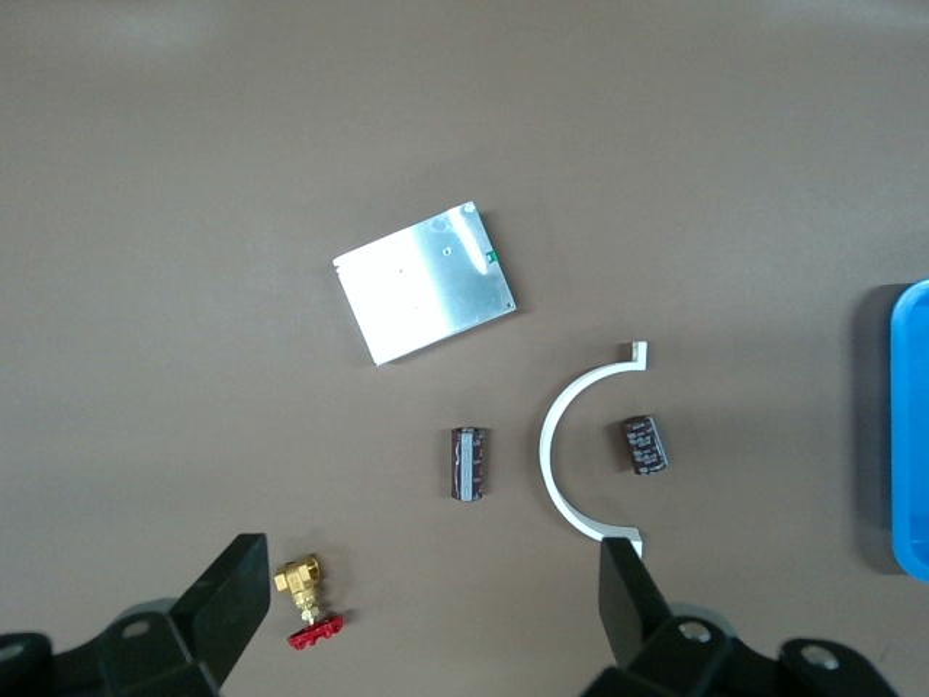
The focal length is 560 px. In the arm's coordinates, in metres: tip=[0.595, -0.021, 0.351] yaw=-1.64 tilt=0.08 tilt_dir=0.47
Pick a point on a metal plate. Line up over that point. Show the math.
Metal plate: at (424, 283)
Going straight down, the gripper lands at: (474, 412)
Gap right in the image ≈ -0.038 m
Gap up in the image ≈ 0.116 m
Image right, in the arm's axes = (cos(yaw), sin(yaw)) = (cos(-1.64), sin(-1.64)) = (-0.069, -0.998)
Image up, in the arm's axes = (-sin(yaw), cos(yaw)) = (0.998, -0.069)
Move = gap right × image right + gap up × image up = -0.038 × (-0.069, -0.998) + 0.116 × (0.998, -0.069) = (0.118, 0.030) m
Target = tip + move = (0.595, -0.021) + (0.118, 0.030) = (0.713, 0.009) m
Distance to move = √(0.118² + 0.030²) = 0.122 m
Already lined up (within 0.02 m)? 0.122 ≥ 0.02, so no
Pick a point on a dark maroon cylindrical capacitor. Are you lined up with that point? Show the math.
Dark maroon cylindrical capacitor: at (466, 439)
Going straight down, the gripper lands at: (474, 412)
Gap right in the image ≈ -0.006 m
Gap up in the image ≈ -0.019 m
Image right, in the arm's axes = (cos(yaw), sin(yaw)) = (cos(-1.64), sin(-1.64)) = (-0.069, -0.998)
Image up, in the arm's axes = (-sin(yaw), cos(yaw)) = (0.998, -0.069)
Move = gap right × image right + gap up × image up = -0.006 × (-0.069, -0.998) + (-0.019) × (0.998, -0.069) = (-0.019, 0.007) m
Target = tip + move = (0.595, -0.021) + (-0.019, 0.007) = (0.576, -0.014) m
Distance to move = √((-0.019)² + 0.007²) = 0.02025 m
Lined up (within 0.02 m)? 0.02025 ≥ 0.02, so no
